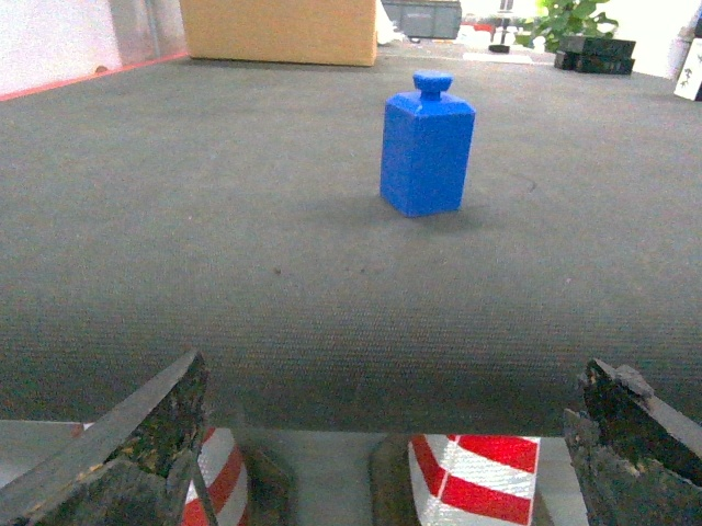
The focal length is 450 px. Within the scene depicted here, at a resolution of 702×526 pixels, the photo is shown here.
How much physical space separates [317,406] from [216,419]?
0.171 feet

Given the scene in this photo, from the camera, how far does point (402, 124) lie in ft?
0.956

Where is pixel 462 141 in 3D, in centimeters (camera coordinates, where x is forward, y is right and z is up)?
(29.5, 6.7, 8.8)

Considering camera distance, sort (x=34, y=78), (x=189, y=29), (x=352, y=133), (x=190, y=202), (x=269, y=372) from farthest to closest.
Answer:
1. (x=189, y=29)
2. (x=34, y=78)
3. (x=352, y=133)
4. (x=190, y=202)
5. (x=269, y=372)

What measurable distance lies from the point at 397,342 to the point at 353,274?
0.049 meters

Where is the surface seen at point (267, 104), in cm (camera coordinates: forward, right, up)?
(64.4, -13.6, 24.7)

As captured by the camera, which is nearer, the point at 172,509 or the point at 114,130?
the point at 172,509

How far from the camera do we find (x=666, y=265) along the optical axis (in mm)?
267

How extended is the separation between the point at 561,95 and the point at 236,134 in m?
0.619

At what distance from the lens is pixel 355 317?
224 millimetres

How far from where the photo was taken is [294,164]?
406 millimetres

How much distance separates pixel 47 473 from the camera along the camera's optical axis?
0.063 m

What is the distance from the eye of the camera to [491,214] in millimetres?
323

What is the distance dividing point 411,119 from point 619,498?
0.241 metres

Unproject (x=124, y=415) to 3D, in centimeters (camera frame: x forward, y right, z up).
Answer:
(7.7, -4.1, -2.5)

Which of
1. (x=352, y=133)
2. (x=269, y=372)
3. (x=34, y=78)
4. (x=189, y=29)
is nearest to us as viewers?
(x=269, y=372)

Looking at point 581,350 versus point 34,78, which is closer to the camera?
point 581,350

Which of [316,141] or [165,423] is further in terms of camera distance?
[316,141]

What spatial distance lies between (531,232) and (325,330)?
0.163 m

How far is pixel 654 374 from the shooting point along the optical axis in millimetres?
218

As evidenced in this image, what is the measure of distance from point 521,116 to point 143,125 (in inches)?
19.50

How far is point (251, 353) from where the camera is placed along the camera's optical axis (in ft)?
0.712

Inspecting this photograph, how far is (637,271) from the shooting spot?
0.856ft
